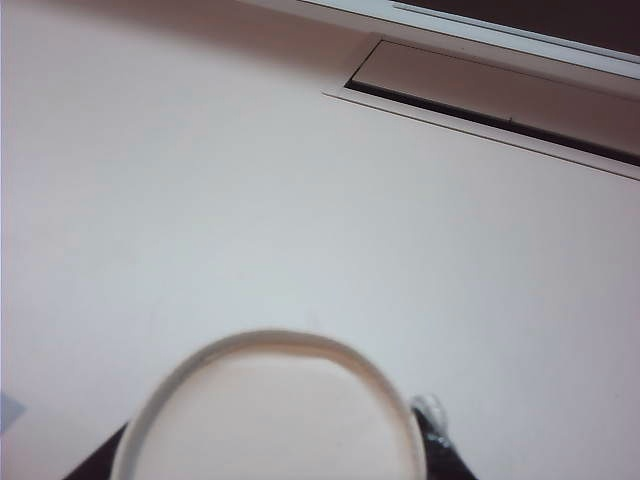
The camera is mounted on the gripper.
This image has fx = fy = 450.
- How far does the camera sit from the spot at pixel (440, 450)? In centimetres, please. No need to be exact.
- about 8 cm
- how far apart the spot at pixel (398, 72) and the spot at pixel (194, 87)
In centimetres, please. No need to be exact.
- about 16 cm
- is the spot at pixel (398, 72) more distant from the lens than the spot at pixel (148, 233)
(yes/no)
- yes
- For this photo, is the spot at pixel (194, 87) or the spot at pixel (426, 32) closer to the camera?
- the spot at pixel (194, 87)
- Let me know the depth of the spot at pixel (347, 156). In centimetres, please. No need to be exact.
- about 28 cm
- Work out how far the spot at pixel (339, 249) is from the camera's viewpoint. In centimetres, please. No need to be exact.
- about 23 cm
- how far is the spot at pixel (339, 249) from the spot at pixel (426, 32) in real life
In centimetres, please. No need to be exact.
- about 29 cm
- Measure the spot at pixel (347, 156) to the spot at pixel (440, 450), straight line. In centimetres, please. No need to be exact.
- about 22 cm
